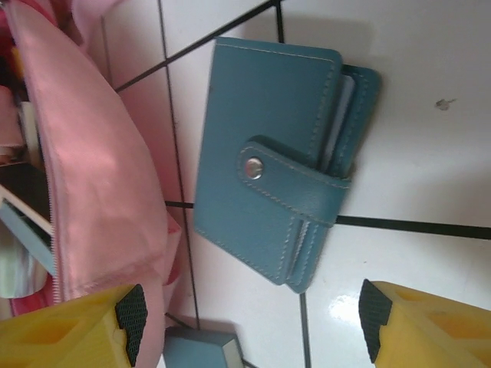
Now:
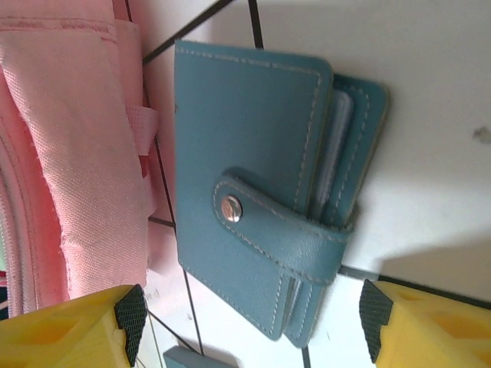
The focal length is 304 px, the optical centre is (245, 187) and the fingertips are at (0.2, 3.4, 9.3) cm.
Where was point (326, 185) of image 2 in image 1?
[332, 147]
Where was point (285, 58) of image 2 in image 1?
[307, 50]
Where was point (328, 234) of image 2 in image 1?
[333, 182]
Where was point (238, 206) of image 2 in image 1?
[260, 165]
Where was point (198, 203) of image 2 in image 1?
[222, 168]
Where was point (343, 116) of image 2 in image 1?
[348, 93]
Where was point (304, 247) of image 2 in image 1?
[313, 193]
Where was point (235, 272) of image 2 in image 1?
[248, 228]
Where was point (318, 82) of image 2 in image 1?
[332, 67]
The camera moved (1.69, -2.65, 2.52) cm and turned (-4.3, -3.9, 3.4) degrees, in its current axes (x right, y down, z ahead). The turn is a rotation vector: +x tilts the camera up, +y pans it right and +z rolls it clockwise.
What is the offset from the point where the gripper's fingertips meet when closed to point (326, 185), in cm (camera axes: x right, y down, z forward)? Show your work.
In image 1: (332, 147)
Lens distortion: small
Without the rotation = (332, 147) rotated by (4.3, 3.9, -3.4) degrees = (353, 116)
Parallax in y = 116 - 185 = -69 px
Pixels from centre = 116 - 187 = -71 px
Depth = (focal length * move down - pixels from centre * move ahead) / parallax = (304 * (-2.65) - (-71) * 2.52) / (-69) = (-805.6 - (-178.92)) / (-69) = -626.68 / (-69) = 9.1 cm
Right of the camera = (x - centre x) * depth / focal length = (326 - 245) * 9.1 / 304 = 2.4 cm
Down from the camera = (y - centre y) * depth / focal length = (185 - 187) * 9.1 / 304 = -0.1 cm
Offset = (right, down, depth) - fingertips = (2.4, -0.1, 9.1) - (0.2, 3.4, 9.3) = (2.2, -3.5, -0.2) cm
Is that point where the fingertips would close? no
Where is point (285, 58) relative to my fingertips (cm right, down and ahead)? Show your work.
In image 1: (307, 50)
Lens distortion: small
Without the rotation = (307, 50) rotated by (4.3, 3.9, -3.4) degrees = (322, 15)
Parallax in y = 15 - 58 = -43 px
Pixels from centre = 15 - 187 = -172 px
Depth = (focal length * move down - pixels from centre * move ahead) / parallax = (304 * (-2.65) - (-172) * 2.52) / (-43) = (-805.6 - (-433.44)) / (-43) = -372.16 / (-43) = 8.7 cm
Right of the camera = (x - centre x) * depth / focal length = (285 - 245) * 8.7 / 304 = 1.1 cm
Down from the camera = (y - centre y) * depth / focal length = (58 - 187) * 8.7 / 304 = -3.7 cm
Offset = (right, down, depth) - fingertips = (1.1, -3.7, 8.7) - (0.2, 3.4, 9.3) = (0.9, -7.1, -0.6) cm
Is that point where the fingertips would close? no
